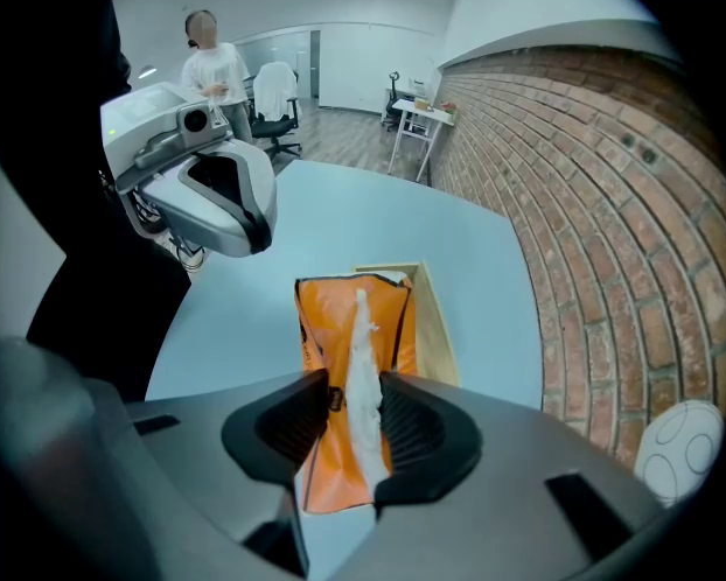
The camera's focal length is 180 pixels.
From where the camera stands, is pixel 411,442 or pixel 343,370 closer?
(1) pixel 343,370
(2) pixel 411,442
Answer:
2
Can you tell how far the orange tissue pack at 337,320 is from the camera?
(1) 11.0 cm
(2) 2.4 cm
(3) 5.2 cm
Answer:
1
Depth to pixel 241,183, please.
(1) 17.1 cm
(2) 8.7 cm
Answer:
2
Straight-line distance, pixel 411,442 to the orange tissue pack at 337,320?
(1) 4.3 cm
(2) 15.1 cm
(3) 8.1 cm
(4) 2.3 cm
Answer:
3
